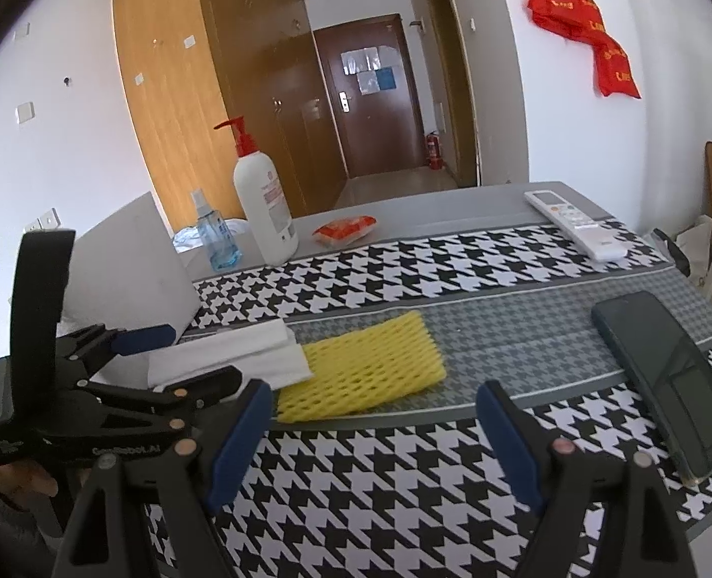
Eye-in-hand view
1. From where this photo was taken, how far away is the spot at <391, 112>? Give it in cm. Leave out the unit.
310.3
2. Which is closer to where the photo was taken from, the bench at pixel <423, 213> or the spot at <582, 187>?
bench at pixel <423, 213>
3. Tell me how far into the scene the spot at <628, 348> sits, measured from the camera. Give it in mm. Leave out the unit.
139
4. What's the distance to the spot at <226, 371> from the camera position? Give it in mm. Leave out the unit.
158
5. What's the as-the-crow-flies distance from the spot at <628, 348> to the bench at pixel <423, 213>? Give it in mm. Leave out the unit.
315
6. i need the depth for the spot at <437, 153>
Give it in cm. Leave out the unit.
313.9
